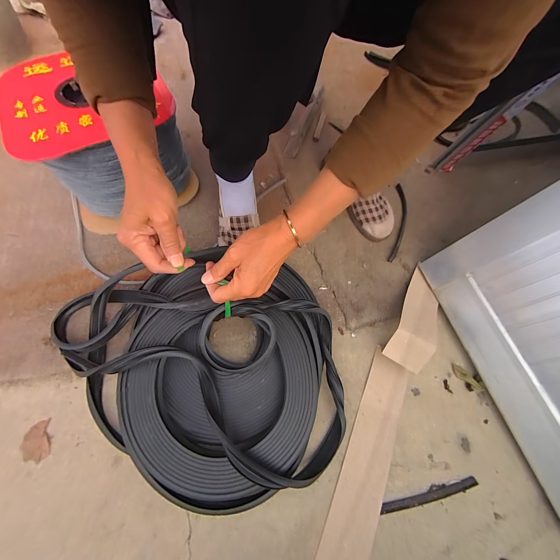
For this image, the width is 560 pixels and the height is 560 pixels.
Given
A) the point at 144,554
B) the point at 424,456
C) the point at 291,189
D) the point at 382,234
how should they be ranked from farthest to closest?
the point at 291,189 → the point at 382,234 → the point at 424,456 → the point at 144,554

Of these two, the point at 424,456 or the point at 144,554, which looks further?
the point at 424,456

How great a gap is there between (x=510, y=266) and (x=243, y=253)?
44.7 centimetres

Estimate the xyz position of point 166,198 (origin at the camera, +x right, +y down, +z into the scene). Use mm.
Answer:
(-130, -93, 294)

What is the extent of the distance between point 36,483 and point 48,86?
2.153ft

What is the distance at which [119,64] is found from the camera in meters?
0.28

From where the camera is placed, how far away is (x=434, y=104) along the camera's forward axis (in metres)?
0.25

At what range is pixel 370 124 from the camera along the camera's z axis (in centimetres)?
27.2

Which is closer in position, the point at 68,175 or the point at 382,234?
the point at 68,175

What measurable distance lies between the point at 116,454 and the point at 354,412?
0.39 metres

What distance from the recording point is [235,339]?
47.9cm

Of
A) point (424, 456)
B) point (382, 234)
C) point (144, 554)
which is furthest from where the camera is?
point (382, 234)

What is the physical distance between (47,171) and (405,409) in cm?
93.0

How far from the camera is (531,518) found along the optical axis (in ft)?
1.32

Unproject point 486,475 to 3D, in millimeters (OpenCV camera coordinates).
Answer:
(338, 319, 419)

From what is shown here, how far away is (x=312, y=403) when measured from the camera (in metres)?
0.40

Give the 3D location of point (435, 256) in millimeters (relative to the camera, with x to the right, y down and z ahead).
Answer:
(329, -50, 542)

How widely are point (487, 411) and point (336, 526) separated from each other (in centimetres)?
32.3

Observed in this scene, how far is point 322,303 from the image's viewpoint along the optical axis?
0.52 metres

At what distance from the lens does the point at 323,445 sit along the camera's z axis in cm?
41.8

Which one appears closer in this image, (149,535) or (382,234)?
(149,535)

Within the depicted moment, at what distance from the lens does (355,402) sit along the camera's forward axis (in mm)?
454

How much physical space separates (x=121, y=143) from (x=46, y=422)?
455 mm
